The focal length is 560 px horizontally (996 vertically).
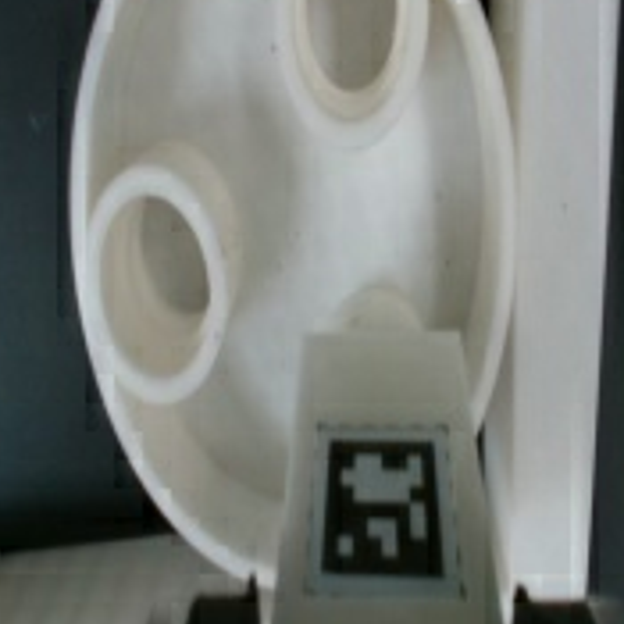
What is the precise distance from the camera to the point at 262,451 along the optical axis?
16.3cm

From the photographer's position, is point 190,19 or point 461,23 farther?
point 190,19

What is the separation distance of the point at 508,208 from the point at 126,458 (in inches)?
4.67

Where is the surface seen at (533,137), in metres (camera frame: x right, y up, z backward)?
(0.050, 0.022, -0.125)

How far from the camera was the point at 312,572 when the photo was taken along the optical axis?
0.248 ft

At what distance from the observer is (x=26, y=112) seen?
15.7 centimetres

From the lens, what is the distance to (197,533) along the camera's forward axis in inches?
5.66

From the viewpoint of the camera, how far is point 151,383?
0.139 m

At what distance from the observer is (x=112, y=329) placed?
0.455 feet

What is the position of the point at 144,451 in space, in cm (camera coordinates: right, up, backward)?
(-4.1, -1.9, -14.2)

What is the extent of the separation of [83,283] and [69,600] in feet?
0.207

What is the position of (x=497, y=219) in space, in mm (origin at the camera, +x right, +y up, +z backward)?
(43, 12, -130)

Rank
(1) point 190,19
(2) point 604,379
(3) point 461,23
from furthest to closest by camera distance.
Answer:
(2) point 604,379
(1) point 190,19
(3) point 461,23

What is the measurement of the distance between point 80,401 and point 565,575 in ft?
0.460

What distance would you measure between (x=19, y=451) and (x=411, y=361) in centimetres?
13.3

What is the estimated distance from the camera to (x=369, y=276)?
153mm

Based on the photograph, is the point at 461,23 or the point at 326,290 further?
the point at 326,290

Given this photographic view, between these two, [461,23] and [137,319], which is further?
[137,319]

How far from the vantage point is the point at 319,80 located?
0.426 ft

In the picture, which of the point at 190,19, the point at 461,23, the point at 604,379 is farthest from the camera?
the point at 604,379

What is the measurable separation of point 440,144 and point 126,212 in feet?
0.264

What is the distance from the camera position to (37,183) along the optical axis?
16.1 cm

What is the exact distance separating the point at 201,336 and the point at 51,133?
0.055m
